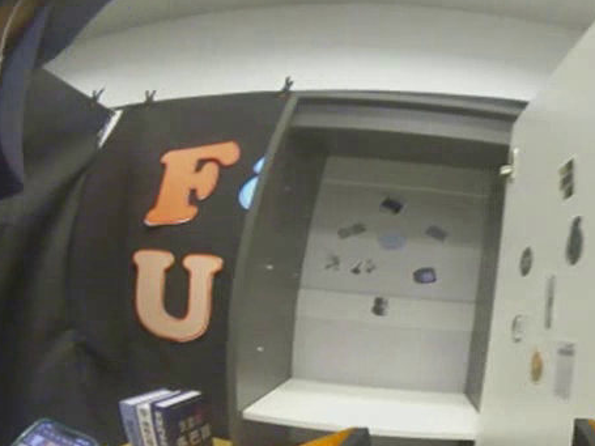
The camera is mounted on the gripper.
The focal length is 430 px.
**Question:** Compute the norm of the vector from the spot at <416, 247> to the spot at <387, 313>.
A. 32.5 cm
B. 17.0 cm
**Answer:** B

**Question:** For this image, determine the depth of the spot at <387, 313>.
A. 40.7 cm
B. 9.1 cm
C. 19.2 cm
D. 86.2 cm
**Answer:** D

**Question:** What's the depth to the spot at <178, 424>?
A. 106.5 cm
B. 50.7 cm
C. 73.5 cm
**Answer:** C

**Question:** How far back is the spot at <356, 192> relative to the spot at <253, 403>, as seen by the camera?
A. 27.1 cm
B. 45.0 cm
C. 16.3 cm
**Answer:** A

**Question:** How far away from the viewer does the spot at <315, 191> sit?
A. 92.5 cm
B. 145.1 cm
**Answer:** A

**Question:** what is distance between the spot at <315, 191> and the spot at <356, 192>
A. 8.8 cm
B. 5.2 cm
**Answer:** A

